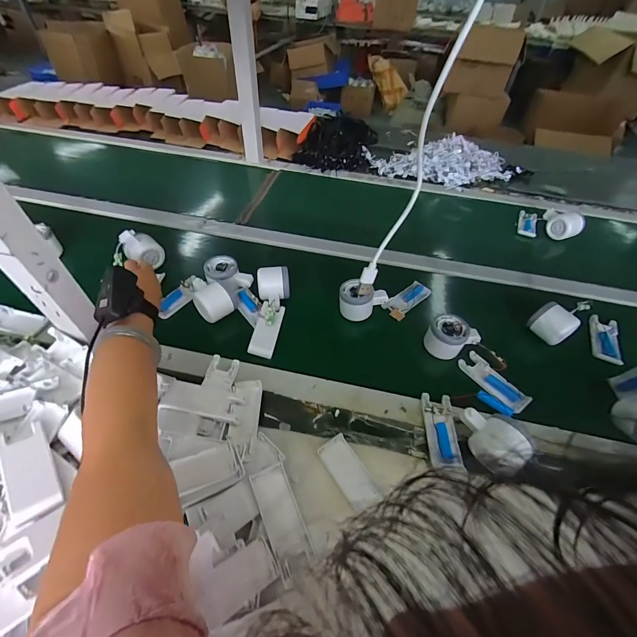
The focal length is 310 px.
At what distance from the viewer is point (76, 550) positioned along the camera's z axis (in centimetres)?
20.2

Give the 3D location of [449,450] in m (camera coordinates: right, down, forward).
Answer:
(0.166, 0.167, 0.398)

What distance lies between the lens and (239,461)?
0.36 m

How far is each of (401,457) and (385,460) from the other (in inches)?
0.91

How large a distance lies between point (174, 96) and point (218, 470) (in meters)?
1.25

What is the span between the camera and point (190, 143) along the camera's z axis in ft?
3.14

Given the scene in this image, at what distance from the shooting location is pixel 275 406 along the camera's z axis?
0.43 meters

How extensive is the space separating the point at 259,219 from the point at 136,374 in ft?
2.51

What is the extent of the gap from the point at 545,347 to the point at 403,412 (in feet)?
1.00

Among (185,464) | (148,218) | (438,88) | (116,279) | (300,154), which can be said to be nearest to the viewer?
(438,88)

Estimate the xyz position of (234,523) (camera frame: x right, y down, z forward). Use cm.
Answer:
(-8.7, 21.1, 32.5)

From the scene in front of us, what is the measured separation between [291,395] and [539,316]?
1.421 ft

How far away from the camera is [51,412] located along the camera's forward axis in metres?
0.36

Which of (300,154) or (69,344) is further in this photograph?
(300,154)

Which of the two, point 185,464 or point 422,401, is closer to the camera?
point 185,464

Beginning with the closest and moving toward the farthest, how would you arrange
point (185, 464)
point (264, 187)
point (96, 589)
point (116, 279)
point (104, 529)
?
1. point (96, 589)
2. point (104, 529)
3. point (185, 464)
4. point (116, 279)
5. point (264, 187)

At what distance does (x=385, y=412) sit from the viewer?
44.6cm

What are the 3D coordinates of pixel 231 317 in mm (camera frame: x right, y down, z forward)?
(-152, -1, 546)

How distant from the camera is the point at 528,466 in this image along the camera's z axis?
1.153 feet

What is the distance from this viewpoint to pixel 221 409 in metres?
0.42

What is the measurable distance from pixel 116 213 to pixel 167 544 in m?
0.76

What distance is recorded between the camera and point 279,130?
0.94 meters

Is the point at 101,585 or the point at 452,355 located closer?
the point at 101,585
